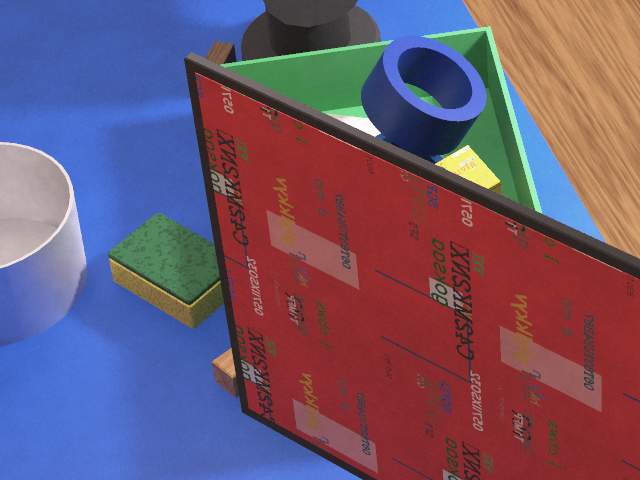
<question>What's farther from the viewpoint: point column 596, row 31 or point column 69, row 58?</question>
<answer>point column 596, row 31</answer>
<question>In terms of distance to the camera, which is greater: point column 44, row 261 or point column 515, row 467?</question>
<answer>point column 44, row 261</answer>
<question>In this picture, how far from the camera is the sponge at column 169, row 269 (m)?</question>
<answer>approximately 2.0 m</answer>
